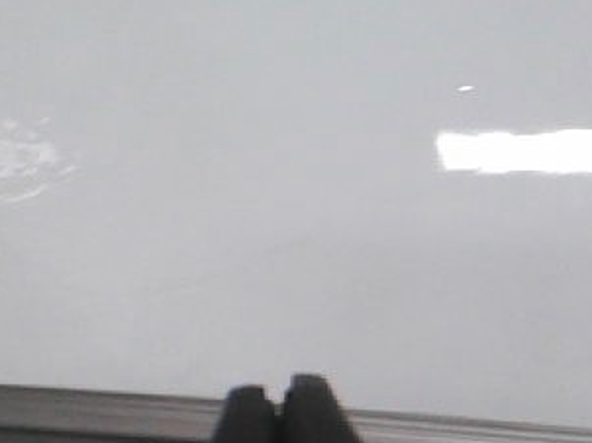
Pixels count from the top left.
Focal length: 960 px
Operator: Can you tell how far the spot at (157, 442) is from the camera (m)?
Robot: 0.410 m.
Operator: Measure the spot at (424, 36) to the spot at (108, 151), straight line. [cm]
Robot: 14.3 cm.
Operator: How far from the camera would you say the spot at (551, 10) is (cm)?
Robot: 36.7 cm.
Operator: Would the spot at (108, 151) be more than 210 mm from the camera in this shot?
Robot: Yes.
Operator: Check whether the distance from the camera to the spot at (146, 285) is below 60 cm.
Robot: Yes.
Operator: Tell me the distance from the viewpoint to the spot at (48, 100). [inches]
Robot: 16.6 in.
